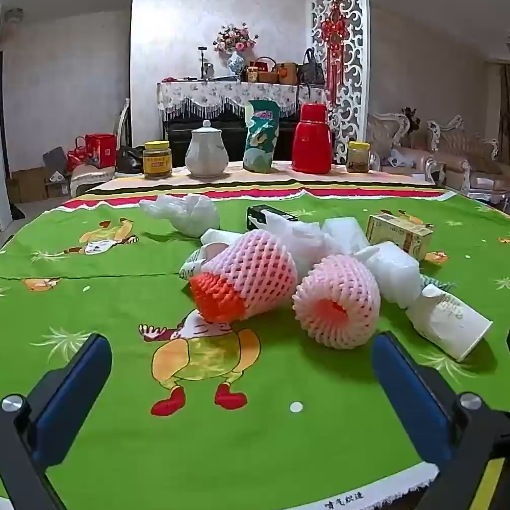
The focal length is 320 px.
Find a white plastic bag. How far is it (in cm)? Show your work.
Location: (193, 213)
Opposite edges: (150, 215), (219, 215)
Size in pixels = 219 - 150 = 69 px
Real size ~ 11.4 cm
Depth = focal length * real size / size in pixels = 320 * 11.4 / 69 = 52.9 cm
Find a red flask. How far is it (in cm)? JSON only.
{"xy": [312, 151], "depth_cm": 97.0}
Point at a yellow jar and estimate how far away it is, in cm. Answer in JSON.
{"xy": [156, 151], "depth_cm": 87.9}
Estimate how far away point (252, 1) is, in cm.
239.8
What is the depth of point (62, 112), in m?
3.208
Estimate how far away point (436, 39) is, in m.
3.089
